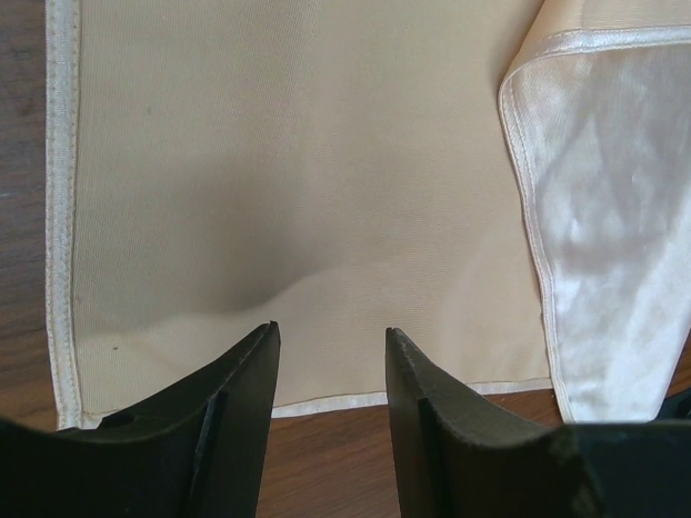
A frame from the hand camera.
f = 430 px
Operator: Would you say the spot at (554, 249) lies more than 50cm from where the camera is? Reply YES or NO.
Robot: NO
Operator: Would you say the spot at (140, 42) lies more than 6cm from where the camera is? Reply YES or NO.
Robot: YES
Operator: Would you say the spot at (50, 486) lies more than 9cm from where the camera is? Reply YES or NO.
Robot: NO
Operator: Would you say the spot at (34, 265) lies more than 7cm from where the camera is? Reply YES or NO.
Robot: YES
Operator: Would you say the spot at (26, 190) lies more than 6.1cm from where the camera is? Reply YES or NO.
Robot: YES
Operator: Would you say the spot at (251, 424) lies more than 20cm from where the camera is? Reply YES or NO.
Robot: NO
